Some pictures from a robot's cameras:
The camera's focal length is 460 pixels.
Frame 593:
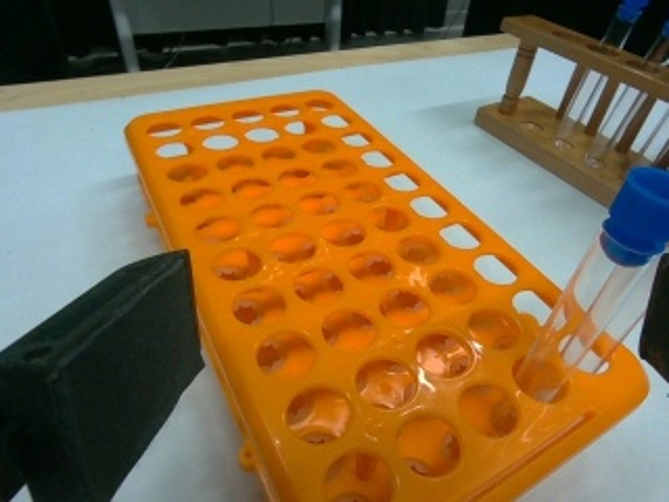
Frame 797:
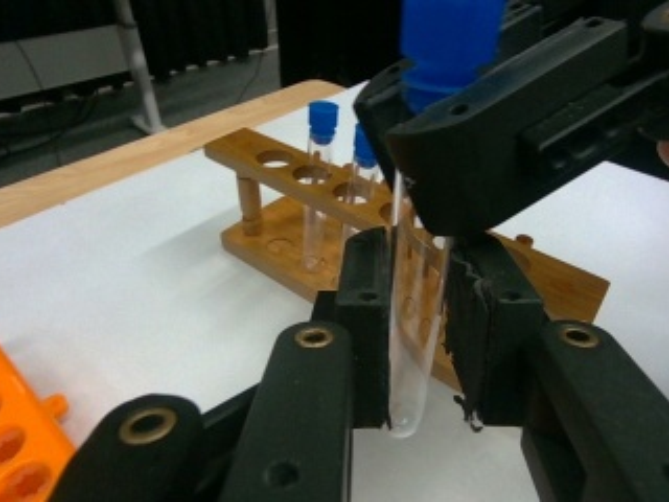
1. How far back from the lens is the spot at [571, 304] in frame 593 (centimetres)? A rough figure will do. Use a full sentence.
Seen from the camera, the spot at [571, 304] in frame 593 lies at a depth of 12 cm.
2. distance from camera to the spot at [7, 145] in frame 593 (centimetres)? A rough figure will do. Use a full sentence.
The distance between the camera and the spot at [7, 145] in frame 593 comes out to 31 cm.
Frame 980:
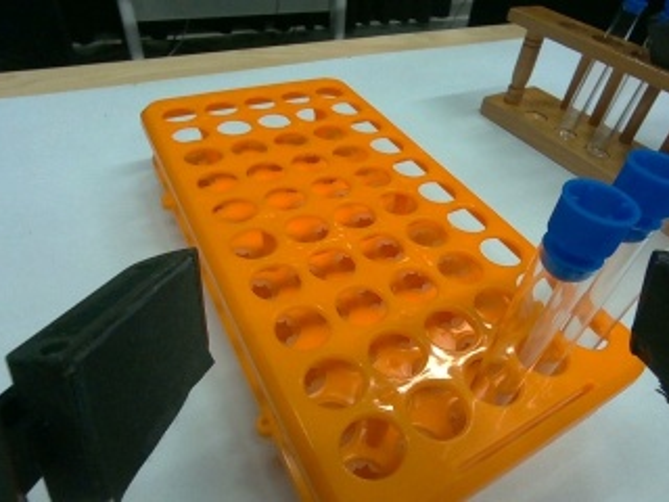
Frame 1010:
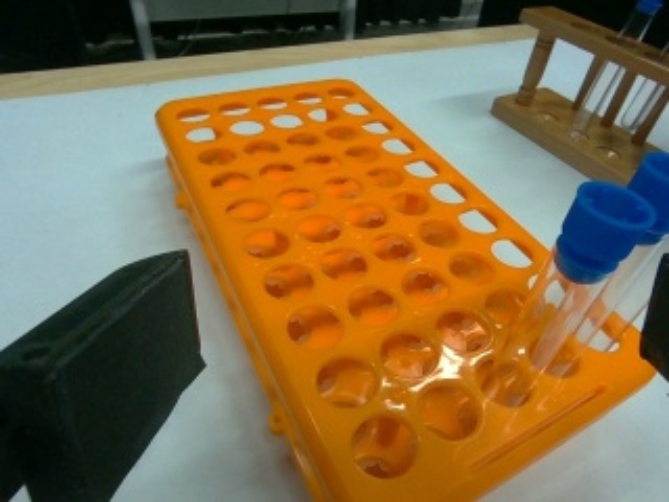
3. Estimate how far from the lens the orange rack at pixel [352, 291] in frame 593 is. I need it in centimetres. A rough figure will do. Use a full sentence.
The distance between the lens and the orange rack at pixel [352, 291] in frame 593 is 17 cm.
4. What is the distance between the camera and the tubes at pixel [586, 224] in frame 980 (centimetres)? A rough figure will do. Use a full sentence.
The range from the camera to the tubes at pixel [586, 224] in frame 980 is 9 cm.
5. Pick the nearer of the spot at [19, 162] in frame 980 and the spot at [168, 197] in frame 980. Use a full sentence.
In the comparison between the spot at [19, 162] in frame 980 and the spot at [168, 197] in frame 980, the closer to the camera is the spot at [168, 197] in frame 980.
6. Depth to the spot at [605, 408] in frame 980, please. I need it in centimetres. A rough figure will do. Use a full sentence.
The depth at the spot at [605, 408] in frame 980 is 19 cm.
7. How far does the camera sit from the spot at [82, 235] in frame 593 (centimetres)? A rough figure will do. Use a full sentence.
The depth at the spot at [82, 235] in frame 593 is 25 cm.
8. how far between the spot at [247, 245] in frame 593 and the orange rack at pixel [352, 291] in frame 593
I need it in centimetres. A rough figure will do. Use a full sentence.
In the real scene, the spot at [247, 245] in frame 593 and the orange rack at pixel [352, 291] in frame 593 are separated by 5 cm, point to point.
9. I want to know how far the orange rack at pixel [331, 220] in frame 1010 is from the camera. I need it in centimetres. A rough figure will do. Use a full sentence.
The orange rack at pixel [331, 220] in frame 1010 appears at a camera distance of 19 cm.
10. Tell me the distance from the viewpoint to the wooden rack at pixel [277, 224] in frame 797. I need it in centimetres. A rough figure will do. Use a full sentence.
The depth at the wooden rack at pixel [277, 224] in frame 797 is 34 cm.
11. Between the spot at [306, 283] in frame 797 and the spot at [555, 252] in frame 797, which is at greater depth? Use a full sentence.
Checking the spot at [306, 283] in frame 797 against the spot at [555, 252] in frame 797, the farther from the camera turns out to be the spot at [555, 252] in frame 797.
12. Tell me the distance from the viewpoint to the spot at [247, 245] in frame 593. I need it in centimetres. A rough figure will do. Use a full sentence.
Along the camera's viewing axis, the spot at [247, 245] in frame 593 is 18 cm out.
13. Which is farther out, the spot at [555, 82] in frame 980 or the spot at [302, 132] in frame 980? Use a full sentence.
Of the spot at [555, 82] in frame 980 and the spot at [302, 132] in frame 980, the one with the larger depth is the spot at [555, 82] in frame 980.
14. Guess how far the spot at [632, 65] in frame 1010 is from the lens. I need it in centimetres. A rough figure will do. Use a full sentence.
Along the camera's viewing axis, the spot at [632, 65] in frame 1010 is 27 cm out.
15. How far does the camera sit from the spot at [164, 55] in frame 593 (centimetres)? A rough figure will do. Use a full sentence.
Measured from the camera, the spot at [164, 55] in frame 593 is 199 cm away.
